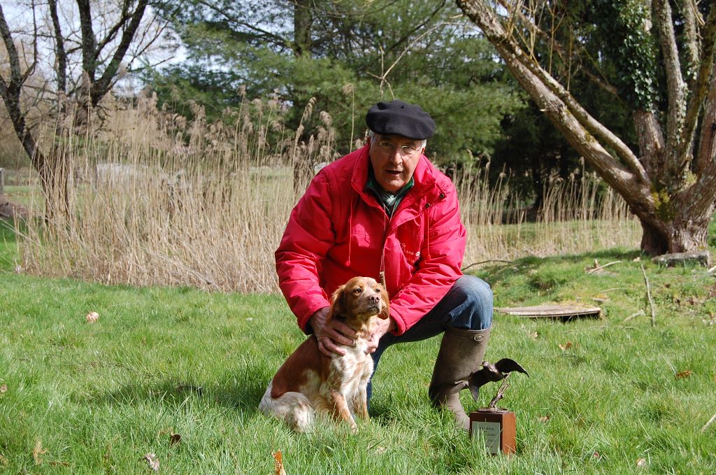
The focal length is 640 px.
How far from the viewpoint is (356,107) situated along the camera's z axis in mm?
13891

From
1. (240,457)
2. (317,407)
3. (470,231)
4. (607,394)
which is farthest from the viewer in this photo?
(470,231)

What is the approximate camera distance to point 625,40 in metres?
9.10

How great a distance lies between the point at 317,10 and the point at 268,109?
3.46 metres

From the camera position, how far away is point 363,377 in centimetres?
298

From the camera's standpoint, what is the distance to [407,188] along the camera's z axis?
323 cm

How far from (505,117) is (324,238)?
17.4 meters

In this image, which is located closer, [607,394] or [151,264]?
[607,394]

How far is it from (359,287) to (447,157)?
12.9 meters

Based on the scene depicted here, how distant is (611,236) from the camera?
10.4 meters

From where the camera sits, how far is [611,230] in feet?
34.6

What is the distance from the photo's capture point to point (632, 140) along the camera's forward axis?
61.7 ft

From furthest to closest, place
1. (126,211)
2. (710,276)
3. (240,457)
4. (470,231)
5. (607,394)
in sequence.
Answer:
(470,231) → (126,211) → (710,276) → (607,394) → (240,457)

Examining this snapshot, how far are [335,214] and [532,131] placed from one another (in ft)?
53.9

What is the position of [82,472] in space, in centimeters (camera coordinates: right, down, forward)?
(-100, 85, 233)

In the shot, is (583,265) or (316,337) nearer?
(316,337)

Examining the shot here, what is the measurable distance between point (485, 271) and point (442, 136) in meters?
6.79

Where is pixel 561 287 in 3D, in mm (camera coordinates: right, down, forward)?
(2279, 557, 7195)

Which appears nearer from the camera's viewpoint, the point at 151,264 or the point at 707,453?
the point at 707,453

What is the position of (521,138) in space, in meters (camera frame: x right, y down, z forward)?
(4.93, -2.98, 19.27)

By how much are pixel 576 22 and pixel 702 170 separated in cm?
400

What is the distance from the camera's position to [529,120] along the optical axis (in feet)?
60.5

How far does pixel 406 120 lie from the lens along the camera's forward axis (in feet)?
9.71
